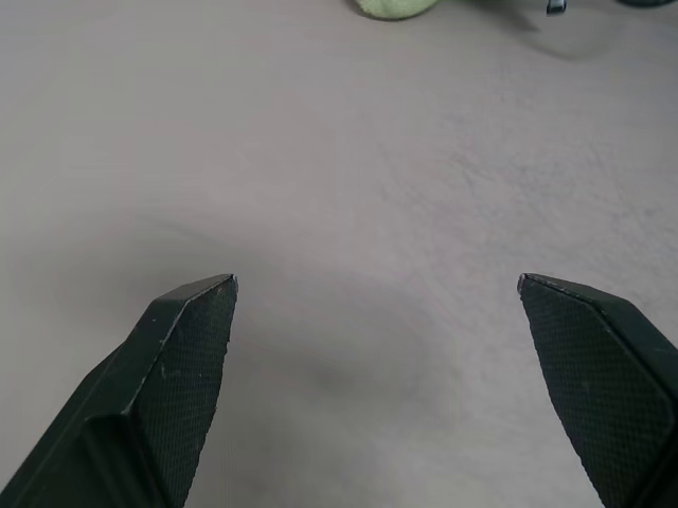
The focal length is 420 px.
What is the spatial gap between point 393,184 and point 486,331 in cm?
8.0

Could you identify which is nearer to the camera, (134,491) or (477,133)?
(134,491)

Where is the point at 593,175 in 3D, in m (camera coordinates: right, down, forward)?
(0.135, -0.043, 0.217)

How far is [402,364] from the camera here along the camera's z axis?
0.145 m

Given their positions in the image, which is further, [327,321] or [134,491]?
[327,321]

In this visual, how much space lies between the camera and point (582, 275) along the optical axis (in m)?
0.178

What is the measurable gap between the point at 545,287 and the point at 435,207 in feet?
0.342

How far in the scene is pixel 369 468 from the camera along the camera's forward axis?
12.3 centimetres

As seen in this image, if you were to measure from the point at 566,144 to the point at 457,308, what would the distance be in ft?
0.443

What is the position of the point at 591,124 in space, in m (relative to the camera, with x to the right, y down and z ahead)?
(0.150, -0.079, 0.243)

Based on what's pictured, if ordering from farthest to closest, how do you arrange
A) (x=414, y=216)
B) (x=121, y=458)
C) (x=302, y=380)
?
1. (x=414, y=216)
2. (x=302, y=380)
3. (x=121, y=458)

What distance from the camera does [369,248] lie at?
0.568 feet

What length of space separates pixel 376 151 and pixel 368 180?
0.022 m

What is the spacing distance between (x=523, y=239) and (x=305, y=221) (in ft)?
0.323

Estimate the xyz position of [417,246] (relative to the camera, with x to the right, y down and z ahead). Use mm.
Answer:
(34, -4, 177)

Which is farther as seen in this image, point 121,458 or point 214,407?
point 214,407

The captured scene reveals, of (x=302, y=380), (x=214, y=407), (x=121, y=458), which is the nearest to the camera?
(x=121, y=458)

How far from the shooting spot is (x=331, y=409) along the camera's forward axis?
12.9 cm

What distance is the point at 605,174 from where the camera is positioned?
219 mm

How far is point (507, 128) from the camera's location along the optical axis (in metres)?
0.233

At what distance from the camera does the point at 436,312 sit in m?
0.159

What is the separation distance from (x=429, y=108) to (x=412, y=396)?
0.547 ft

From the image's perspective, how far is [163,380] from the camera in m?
0.065
